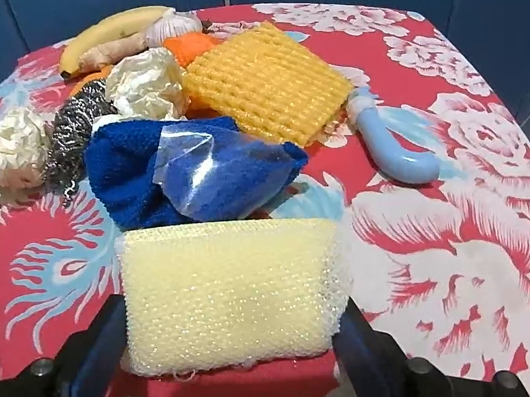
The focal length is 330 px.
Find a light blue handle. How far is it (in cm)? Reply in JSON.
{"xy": [396, 147], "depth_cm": 15.3}
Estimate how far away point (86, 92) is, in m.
0.18
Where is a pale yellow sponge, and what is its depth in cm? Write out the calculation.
Position in the image: (228, 286)
Opposite edges: (231, 221), (243, 365)
Size in pixels = √((243 − 231)² + (365 − 221)²) = 144 px
True size ≈ 5.2 cm
Depth = focal length × true size ÷ size in pixels = 330 × 5.2 ÷ 144 = 11.9 cm
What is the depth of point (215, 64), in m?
0.17
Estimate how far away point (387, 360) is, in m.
0.08
